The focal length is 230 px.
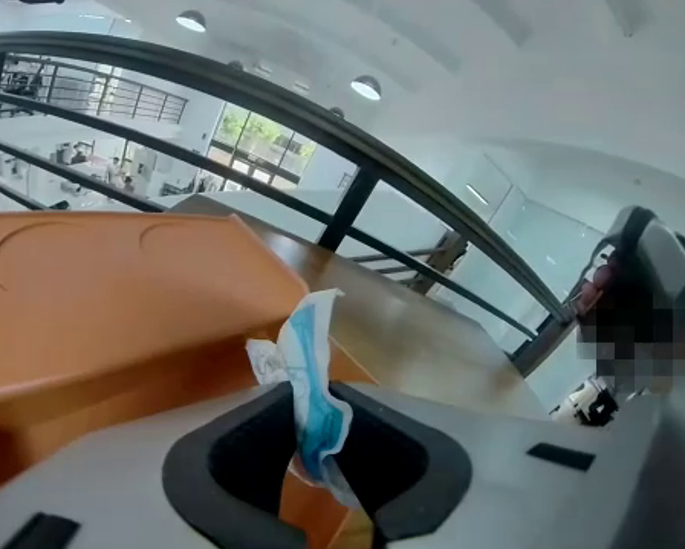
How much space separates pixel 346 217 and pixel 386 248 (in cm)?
13.8

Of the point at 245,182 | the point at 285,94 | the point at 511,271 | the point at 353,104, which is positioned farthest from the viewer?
the point at 353,104

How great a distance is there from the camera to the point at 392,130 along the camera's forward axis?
4852mm

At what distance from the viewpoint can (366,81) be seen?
10.842 ft

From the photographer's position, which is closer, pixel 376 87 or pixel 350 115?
pixel 376 87

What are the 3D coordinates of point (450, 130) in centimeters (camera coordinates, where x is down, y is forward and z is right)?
(-241.8, 347.4, 189.0)

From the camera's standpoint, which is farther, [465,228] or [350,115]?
[350,115]

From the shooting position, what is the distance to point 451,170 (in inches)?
136.92

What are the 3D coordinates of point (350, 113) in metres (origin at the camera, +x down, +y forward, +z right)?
(-3.866, 4.962, 0.295)

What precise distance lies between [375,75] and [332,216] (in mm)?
5416

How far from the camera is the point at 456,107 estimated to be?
3.349 meters

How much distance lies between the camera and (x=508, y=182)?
3741 mm

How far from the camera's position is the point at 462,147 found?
327.2cm

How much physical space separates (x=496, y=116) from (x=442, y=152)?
42.51 inches

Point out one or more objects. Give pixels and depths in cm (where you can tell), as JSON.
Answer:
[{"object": "orange box", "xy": [103, 311]}, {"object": "black railing", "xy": [324, 142], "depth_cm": 45.1}]

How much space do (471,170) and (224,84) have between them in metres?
4.283

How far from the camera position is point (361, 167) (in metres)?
0.494

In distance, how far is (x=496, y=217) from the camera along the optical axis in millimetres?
4121
